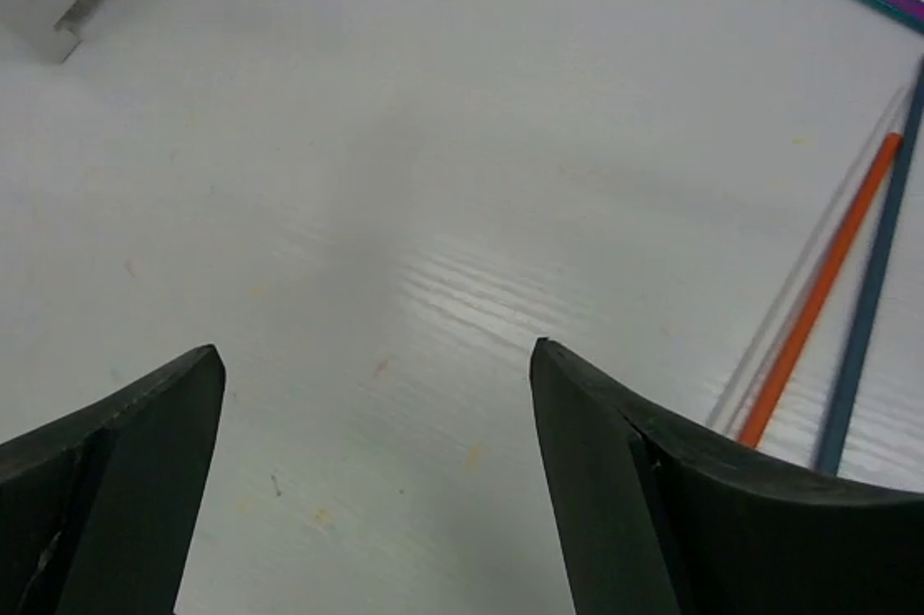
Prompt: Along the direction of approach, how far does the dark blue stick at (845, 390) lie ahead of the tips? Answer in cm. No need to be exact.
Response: 3 cm from the fingertips.

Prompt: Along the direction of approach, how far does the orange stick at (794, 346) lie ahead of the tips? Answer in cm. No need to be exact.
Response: 5 cm from the fingertips.

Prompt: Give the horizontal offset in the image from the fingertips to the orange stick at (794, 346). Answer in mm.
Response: Approximately 150 mm to the right.

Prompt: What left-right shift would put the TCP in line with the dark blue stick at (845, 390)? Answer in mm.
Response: 162 mm to the right.

